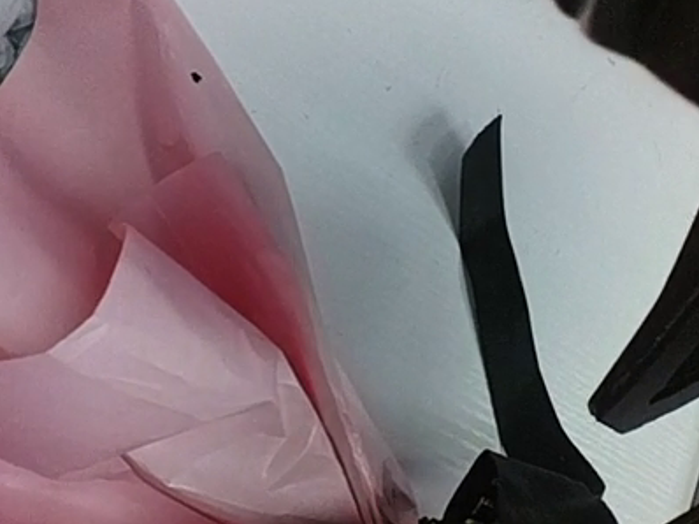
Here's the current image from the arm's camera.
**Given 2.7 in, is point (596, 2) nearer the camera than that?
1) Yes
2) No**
1

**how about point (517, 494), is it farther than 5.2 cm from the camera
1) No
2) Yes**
2

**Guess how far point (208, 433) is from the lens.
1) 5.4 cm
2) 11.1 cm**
2

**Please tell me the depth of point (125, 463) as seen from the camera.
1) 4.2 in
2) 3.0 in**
1

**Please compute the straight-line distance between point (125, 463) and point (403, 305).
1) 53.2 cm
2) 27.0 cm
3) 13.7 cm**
3

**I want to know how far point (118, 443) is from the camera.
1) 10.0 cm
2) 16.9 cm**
1

